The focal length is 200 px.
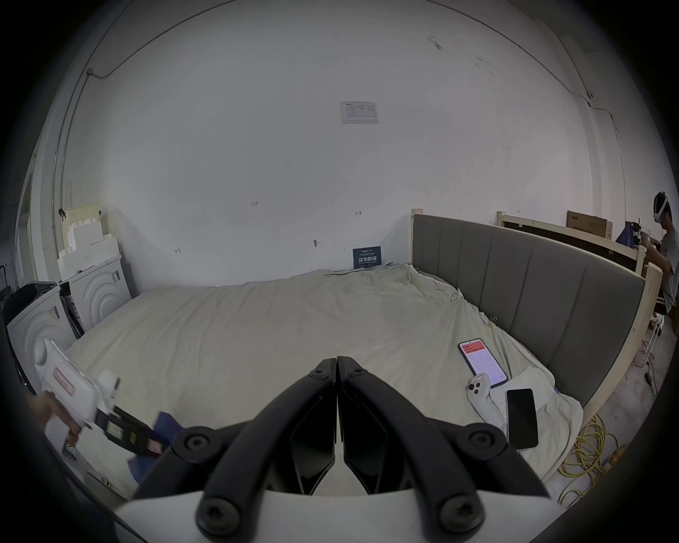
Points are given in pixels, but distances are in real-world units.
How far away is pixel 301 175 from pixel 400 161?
603mm

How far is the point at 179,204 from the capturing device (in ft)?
3.30

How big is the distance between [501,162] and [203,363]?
214.7 centimetres

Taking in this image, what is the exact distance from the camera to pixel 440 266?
2.718 ft

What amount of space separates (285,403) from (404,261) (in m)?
1.30

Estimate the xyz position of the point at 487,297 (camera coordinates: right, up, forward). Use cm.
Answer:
(47.0, -8.0, 52.8)

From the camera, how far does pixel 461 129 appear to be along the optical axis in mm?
1013

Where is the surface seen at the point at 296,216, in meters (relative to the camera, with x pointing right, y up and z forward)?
(-0.255, 0.322, 1.126)

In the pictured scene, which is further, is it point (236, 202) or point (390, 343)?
point (236, 202)

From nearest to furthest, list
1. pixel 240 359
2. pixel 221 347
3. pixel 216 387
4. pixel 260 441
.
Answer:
pixel 260 441, pixel 216 387, pixel 240 359, pixel 221 347

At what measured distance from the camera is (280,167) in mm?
1025

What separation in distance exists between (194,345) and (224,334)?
119 mm

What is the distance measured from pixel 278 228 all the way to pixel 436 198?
1017mm

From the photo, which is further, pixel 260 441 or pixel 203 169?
pixel 203 169

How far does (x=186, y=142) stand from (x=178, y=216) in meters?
0.50

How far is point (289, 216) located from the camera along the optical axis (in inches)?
44.18

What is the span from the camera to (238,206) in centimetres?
106.7

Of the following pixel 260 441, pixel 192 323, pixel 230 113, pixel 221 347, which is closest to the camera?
pixel 260 441

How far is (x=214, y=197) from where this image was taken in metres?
1.03

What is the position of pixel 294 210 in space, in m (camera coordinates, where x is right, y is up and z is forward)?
(-0.264, 0.360, 1.114)

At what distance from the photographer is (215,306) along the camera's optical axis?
83.0 cm

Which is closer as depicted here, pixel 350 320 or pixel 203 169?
pixel 350 320

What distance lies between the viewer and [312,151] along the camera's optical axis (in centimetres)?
101.5
